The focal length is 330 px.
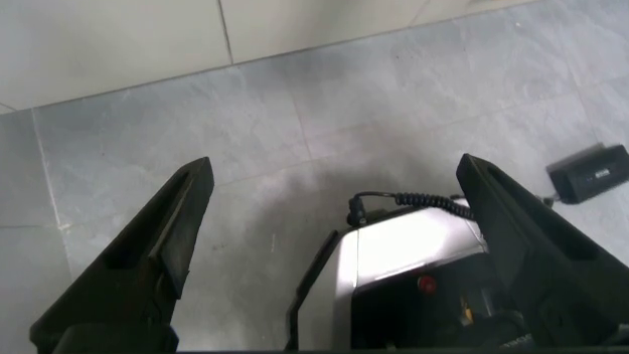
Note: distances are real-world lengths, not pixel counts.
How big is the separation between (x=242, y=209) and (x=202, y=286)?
182 millimetres

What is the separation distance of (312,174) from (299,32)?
0.304 metres

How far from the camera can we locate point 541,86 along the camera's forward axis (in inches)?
35.69

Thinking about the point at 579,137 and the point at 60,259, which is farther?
the point at 579,137

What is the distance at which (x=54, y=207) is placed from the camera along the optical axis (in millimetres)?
687

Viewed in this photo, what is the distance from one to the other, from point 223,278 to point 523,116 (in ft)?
2.817

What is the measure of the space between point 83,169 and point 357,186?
1.981 ft

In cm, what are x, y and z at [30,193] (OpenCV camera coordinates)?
(-54.8, 3.2, 63.3)

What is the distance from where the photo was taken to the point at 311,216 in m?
0.763

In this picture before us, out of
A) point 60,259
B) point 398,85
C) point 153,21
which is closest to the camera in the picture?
point 153,21

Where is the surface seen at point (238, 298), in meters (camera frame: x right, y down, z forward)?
(-0.168, 0.263, 0.716)

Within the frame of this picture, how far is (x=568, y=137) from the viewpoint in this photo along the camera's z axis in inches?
35.38

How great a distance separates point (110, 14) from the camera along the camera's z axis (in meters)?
0.430

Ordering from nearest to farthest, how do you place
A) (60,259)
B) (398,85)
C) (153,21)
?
1. (153,21)
2. (60,259)
3. (398,85)

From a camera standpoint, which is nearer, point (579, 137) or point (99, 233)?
point (99, 233)

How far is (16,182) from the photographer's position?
1.981 ft

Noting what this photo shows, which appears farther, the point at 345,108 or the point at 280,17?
the point at 345,108

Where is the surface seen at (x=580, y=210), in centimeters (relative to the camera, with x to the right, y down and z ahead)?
(69.0, 8.8, 86.9)

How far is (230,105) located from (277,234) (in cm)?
31.6

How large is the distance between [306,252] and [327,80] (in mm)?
410

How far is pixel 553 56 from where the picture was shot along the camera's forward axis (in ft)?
3.028

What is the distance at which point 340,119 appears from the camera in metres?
0.805

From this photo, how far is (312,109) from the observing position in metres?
0.797
